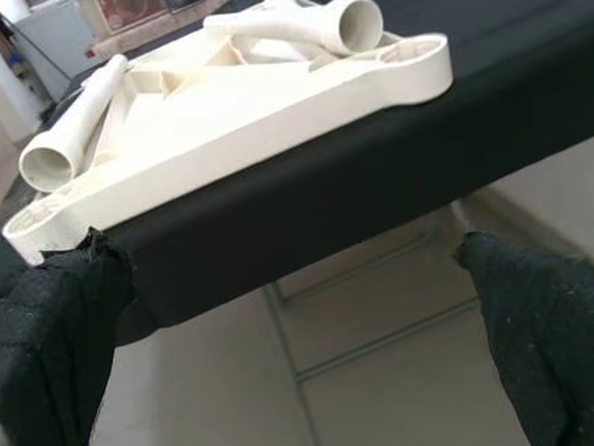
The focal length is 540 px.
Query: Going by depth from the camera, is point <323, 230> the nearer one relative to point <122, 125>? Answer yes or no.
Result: yes
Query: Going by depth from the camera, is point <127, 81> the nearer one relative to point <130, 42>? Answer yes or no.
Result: yes
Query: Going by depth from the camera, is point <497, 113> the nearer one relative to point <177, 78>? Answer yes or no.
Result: yes
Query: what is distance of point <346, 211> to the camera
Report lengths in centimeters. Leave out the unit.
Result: 45
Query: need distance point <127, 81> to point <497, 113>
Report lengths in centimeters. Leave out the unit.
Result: 55
